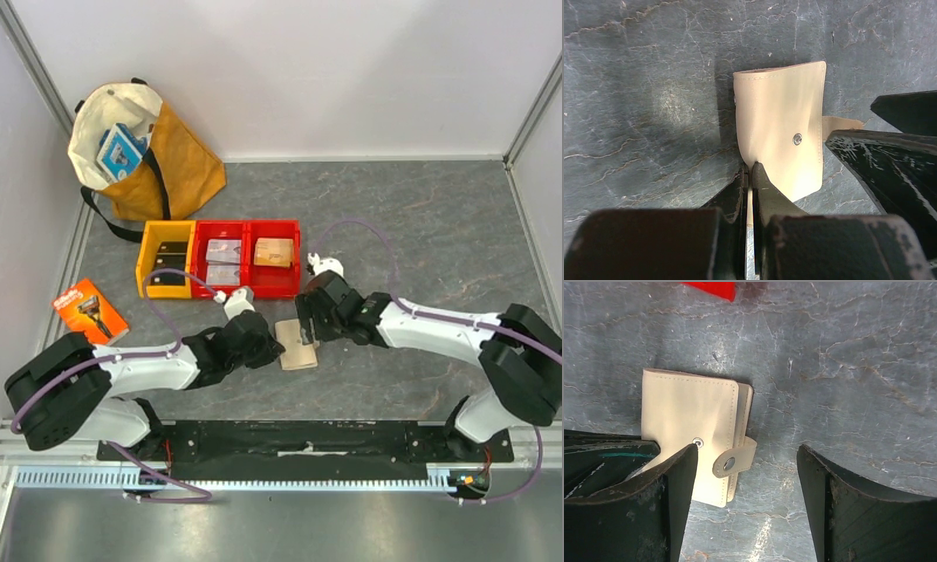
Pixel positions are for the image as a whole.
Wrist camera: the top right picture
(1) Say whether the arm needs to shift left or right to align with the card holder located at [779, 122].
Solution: right
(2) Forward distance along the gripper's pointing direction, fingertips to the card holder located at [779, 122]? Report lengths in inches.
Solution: 0.8
